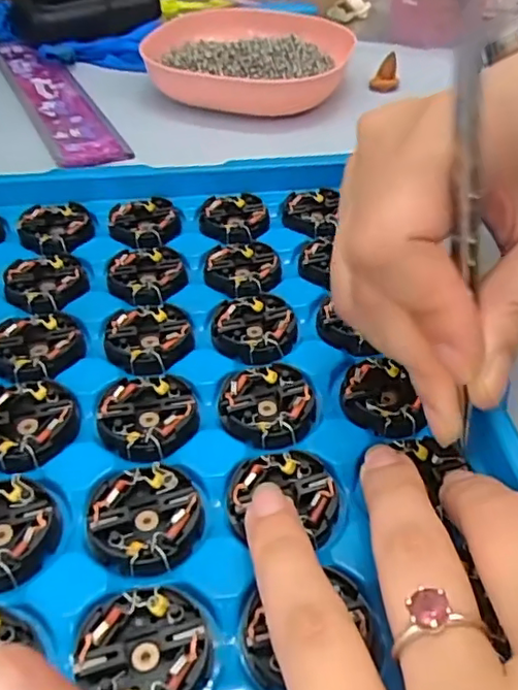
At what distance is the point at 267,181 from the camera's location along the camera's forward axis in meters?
0.301

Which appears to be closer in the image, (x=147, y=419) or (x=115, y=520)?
(x=115, y=520)

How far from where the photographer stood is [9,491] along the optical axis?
178 millimetres

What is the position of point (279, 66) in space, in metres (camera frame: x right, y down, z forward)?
(0.014, -0.184, 0.413)

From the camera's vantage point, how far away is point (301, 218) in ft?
0.933

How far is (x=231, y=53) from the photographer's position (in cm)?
41.8

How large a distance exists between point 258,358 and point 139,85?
0.310 m

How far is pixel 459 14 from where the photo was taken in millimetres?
513

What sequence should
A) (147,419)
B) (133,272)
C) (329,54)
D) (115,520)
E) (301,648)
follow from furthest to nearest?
(329,54), (133,272), (147,419), (115,520), (301,648)

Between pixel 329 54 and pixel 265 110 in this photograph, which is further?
pixel 329 54

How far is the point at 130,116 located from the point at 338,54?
0.155m

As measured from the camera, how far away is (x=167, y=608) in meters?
0.153

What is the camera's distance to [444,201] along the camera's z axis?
5.64 inches

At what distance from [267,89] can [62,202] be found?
0.150 m

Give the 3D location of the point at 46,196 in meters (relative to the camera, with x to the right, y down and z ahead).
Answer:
(-0.099, -0.069, 0.293)

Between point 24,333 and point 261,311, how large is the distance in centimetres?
8.8

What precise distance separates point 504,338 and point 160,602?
0.114m

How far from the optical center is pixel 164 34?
0.440 m

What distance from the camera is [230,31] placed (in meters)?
0.460

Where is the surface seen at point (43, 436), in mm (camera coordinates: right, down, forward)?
(-67, 29, 191)

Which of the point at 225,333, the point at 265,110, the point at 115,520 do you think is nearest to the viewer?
the point at 115,520

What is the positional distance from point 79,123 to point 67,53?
11.9cm

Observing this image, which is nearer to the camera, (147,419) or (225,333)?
(147,419)
